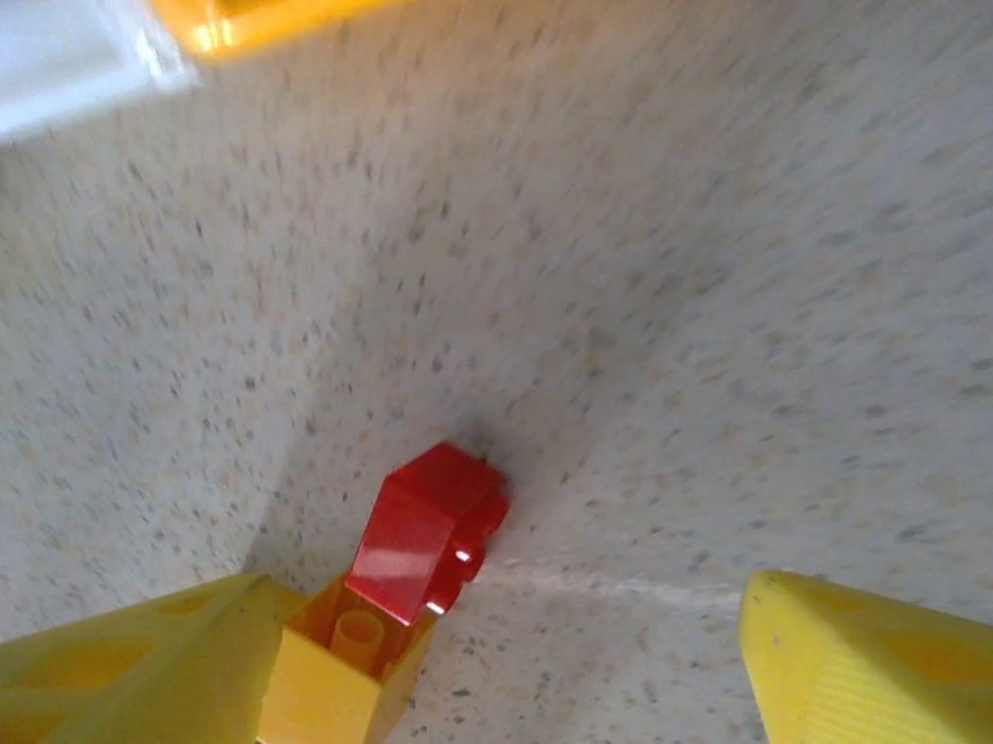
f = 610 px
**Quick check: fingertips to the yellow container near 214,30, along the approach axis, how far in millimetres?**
About 76 mm

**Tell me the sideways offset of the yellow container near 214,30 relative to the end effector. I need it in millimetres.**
Left: 61 mm

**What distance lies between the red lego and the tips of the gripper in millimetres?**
About 42 mm

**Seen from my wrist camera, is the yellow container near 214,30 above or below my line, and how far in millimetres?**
Up: 82 mm

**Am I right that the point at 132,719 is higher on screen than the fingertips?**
No

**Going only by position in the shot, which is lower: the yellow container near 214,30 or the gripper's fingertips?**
The gripper's fingertips

